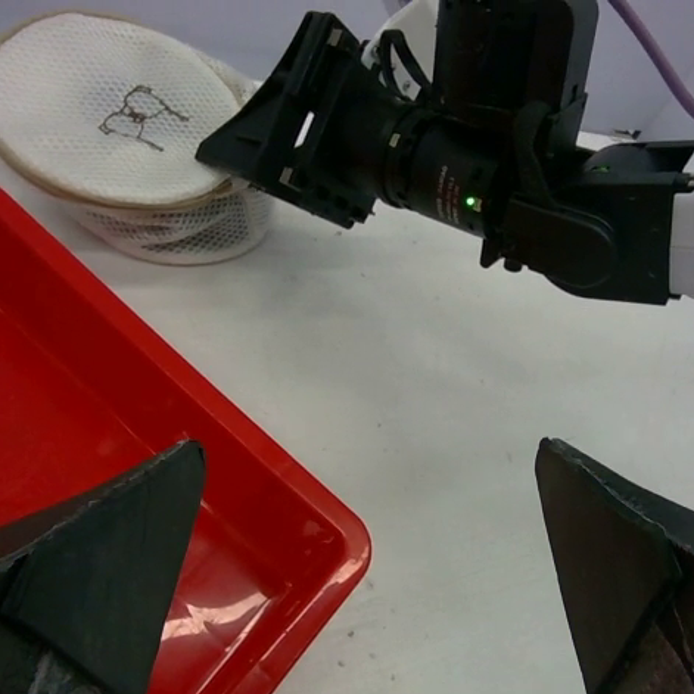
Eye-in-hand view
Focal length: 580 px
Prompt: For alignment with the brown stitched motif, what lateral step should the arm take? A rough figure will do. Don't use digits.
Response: Left by sixteen centimetres.

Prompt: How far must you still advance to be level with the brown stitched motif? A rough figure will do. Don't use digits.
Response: Twenty-nine centimetres.

